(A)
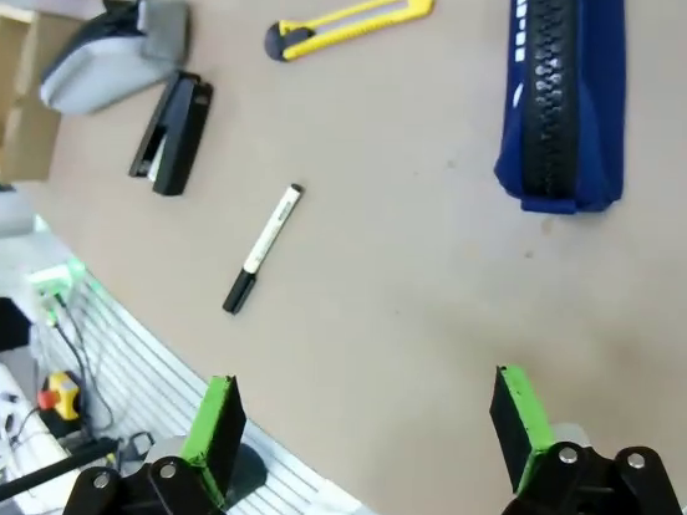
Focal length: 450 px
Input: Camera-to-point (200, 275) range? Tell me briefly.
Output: Somewhere near 42.9 centimeters.
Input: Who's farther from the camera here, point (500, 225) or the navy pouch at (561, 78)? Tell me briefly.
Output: The more distant is point (500, 225).
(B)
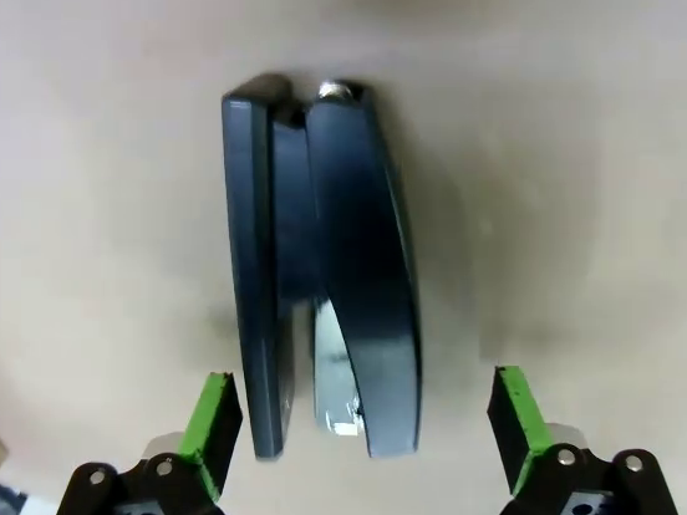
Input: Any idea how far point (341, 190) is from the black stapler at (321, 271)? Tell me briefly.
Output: Looks like 2.1 centimeters.
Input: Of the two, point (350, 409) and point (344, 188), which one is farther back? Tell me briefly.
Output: Point (350, 409) is further.
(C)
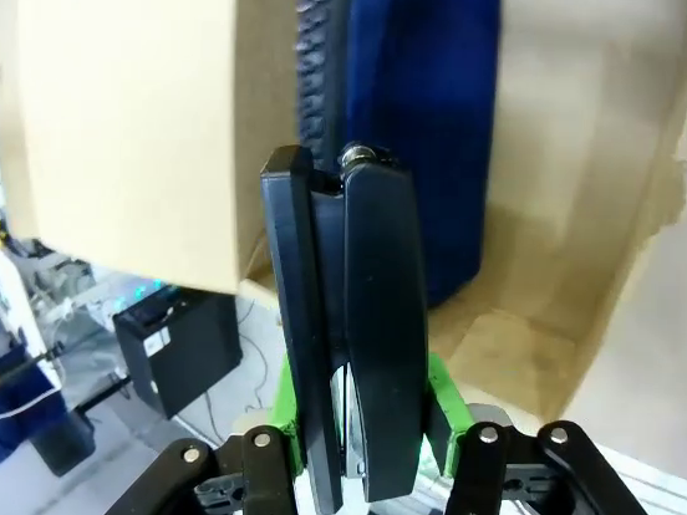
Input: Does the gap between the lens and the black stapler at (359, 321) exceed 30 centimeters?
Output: No
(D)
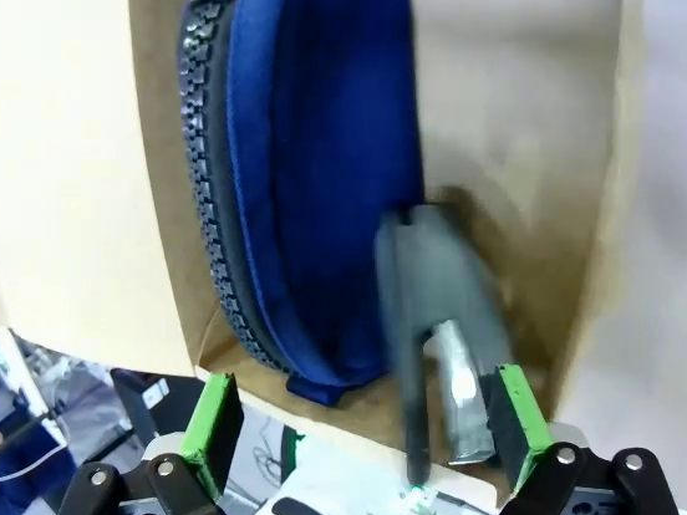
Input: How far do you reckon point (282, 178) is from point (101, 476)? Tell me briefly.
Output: Best guess: 11.8 centimeters.
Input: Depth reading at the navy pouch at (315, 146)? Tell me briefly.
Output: I'd estimate 17.3 centimeters.
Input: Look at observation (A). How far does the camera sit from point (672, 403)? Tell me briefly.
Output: The camera is 24.5 centimeters from point (672, 403).
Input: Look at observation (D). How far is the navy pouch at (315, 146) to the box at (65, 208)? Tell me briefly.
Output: roughly 14.8 centimeters
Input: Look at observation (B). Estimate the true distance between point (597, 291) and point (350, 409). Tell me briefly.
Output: Somewhere around 8.9 centimeters.
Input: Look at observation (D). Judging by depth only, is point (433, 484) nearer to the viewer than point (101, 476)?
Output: No
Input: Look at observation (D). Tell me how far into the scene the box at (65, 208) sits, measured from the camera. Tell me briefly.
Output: Somewhere near 21.4 centimeters.
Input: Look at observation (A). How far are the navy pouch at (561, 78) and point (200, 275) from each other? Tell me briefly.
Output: About 35.9 centimeters, straight-line.
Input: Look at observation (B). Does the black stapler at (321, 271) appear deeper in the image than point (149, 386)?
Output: No
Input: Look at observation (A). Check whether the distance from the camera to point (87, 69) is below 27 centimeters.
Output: No
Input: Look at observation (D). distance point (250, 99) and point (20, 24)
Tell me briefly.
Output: About 15.9 centimeters, straight-line.
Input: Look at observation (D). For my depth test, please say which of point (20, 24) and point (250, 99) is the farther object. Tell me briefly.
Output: Point (20, 24) is the more distant one.
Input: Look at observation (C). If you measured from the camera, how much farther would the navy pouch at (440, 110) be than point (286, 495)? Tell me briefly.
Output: The navy pouch at (440, 110) is 10.4 centimeters farther back.
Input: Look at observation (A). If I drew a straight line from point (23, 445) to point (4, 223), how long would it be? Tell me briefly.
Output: It's about 164.6 centimeters.
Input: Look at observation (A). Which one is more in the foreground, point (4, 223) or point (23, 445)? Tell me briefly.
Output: Point (23, 445) sits closer.
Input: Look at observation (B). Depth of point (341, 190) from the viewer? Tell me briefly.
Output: Around 9.5 centimeters.
